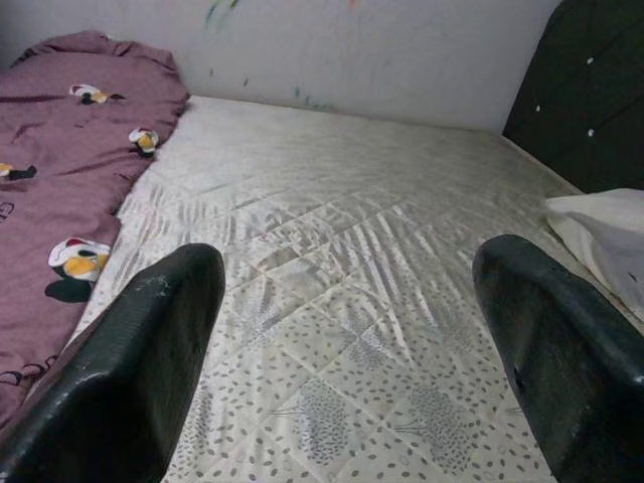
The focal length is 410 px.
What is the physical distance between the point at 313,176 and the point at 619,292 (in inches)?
27.27

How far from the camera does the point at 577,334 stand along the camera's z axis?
66 mm

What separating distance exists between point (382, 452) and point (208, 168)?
73.8 cm

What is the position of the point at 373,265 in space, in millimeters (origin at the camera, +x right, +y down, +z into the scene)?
(87, 42, 750)

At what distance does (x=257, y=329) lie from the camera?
0.575 metres

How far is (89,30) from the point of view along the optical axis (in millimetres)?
1293

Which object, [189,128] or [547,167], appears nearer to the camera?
[189,128]

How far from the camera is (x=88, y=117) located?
1020 mm

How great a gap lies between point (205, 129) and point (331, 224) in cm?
56.8

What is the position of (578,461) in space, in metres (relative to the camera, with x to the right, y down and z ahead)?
(0.041, 0.035, 0.067)

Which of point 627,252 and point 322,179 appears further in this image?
point 322,179

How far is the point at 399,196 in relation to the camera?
39.95 inches

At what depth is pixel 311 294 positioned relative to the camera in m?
0.655

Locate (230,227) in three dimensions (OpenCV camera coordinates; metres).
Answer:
(-0.179, -0.027, 0.778)

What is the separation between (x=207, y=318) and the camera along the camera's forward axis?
0.095m

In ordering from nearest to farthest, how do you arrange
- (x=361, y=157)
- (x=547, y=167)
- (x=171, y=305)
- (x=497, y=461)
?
1. (x=171, y=305)
2. (x=497, y=461)
3. (x=361, y=157)
4. (x=547, y=167)

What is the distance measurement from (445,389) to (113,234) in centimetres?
57.3

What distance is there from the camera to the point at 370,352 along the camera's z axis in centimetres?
57.3

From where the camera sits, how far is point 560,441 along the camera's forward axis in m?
0.070

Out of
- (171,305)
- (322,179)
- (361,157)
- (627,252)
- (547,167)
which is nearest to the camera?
(171,305)

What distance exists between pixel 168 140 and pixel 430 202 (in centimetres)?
69.0

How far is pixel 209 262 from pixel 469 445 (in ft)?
1.598

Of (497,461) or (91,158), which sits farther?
(91,158)
